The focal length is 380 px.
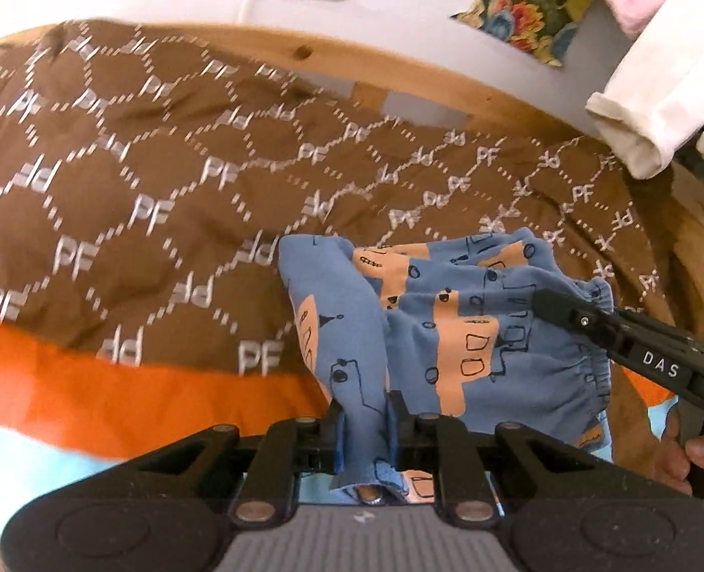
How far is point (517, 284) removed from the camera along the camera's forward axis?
22.7 cm

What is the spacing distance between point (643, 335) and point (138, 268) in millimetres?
323

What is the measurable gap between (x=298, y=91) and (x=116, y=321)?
1.136ft

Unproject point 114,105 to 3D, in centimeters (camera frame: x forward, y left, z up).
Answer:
(26.3, 21.7, 16.9)

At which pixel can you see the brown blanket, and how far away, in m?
(125, 225), 0.239 m

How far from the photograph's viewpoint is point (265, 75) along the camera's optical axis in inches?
15.36

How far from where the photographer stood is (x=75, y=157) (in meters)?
0.215

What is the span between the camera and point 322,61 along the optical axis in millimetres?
442

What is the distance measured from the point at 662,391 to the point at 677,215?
390mm

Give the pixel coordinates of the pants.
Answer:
(441, 325)

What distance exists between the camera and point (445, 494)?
6.2 centimetres

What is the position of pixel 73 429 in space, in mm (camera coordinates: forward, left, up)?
(163, 166, -80)

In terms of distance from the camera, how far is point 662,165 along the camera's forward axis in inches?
12.61

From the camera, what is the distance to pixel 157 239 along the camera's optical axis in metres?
0.257

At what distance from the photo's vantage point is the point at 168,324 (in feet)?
0.803

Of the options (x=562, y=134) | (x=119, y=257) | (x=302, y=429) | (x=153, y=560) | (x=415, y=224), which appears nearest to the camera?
(x=153, y=560)

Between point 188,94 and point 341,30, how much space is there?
28.0 cm

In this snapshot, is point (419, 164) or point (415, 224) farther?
point (419, 164)

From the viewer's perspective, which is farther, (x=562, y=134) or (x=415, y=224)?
(x=562, y=134)
